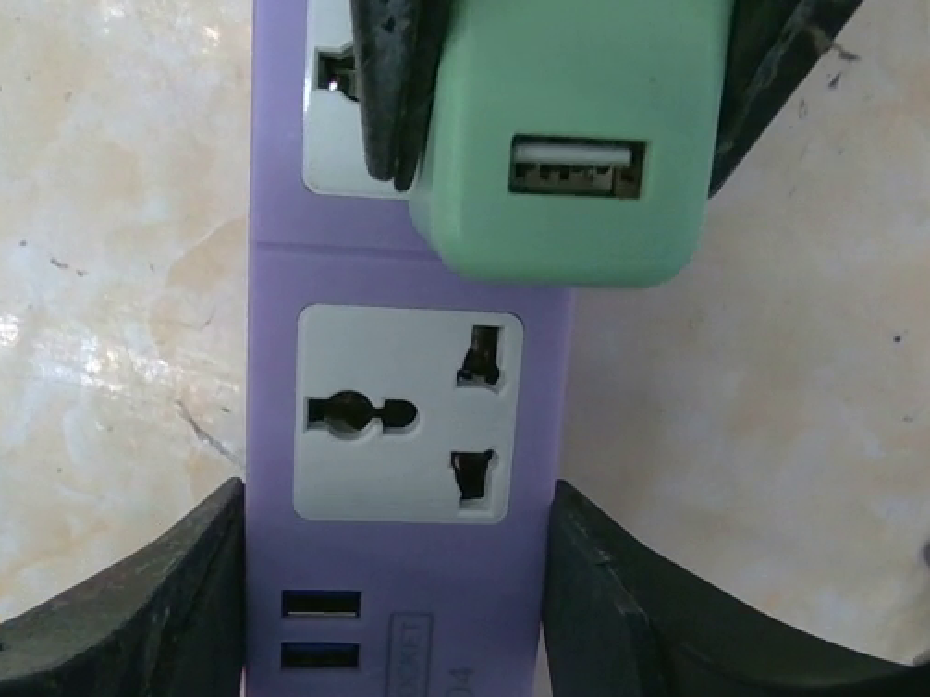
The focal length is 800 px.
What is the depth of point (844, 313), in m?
0.152
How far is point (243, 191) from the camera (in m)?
0.145
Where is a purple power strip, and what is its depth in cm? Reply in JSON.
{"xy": [446, 579], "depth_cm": 12.1}
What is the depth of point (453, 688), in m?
0.126
